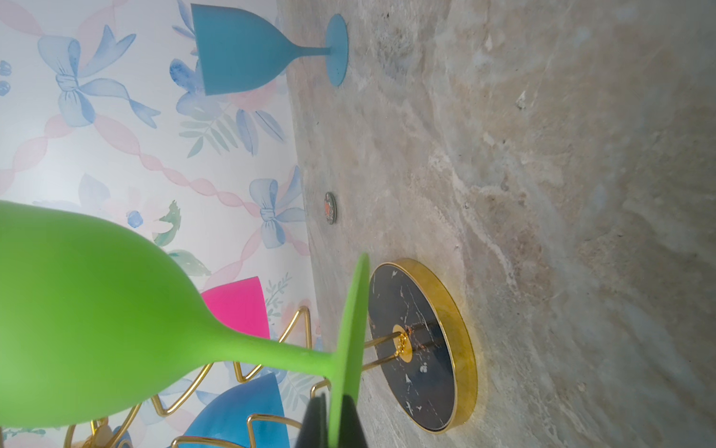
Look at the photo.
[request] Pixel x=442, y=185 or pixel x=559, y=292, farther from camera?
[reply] pixel x=442, y=185
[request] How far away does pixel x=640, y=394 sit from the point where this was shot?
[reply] 0.164 m
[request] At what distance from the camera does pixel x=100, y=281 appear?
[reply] 0.094 m
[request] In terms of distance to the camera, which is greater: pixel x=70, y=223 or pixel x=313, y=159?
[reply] pixel x=313, y=159
